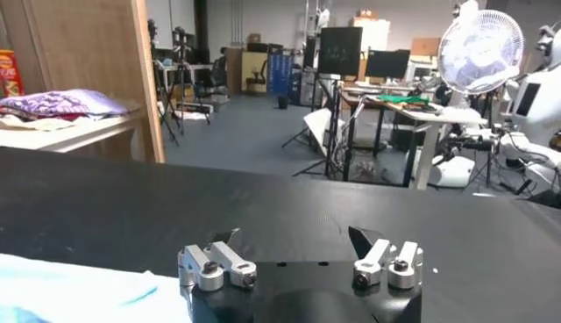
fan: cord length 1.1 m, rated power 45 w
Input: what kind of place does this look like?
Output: it looks like a cluttered lab or workshop.
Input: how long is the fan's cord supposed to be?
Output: the fan's cord is listed as 1.1 m long.
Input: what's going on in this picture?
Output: a gripper with two silver and black jaws is over a black table with some pale cloth on it, and behind it is a cluttered room with a fan, screens and desks.
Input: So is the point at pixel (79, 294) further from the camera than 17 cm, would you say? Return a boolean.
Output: true
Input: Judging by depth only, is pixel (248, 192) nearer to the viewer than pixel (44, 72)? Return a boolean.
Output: true
